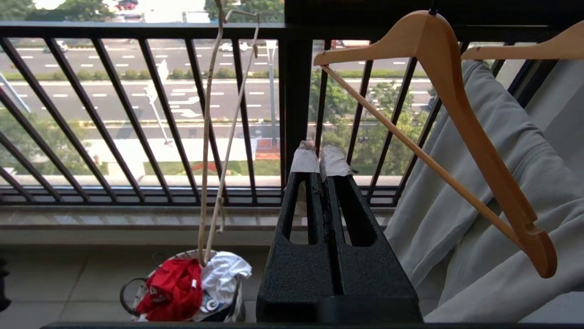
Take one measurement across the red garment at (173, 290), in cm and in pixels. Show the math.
Physical span ≈ 16.5 cm
Edges: (148, 290), (201, 290)
Span in the image = 201 − 148 = 53 px
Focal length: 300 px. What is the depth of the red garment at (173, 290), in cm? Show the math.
Distance from the camera = focal length × physical span ÷ span in the image = 300 × 16.5 ÷ 53 = 93.4 cm
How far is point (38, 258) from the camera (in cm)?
146.1
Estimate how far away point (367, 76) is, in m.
0.88
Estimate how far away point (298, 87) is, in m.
0.91
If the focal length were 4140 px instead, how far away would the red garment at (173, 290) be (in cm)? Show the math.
Distance from the camera = focal length × physical span ÷ span in the image = 4140 × 16.5 ÷ 53 = 1288.9 cm
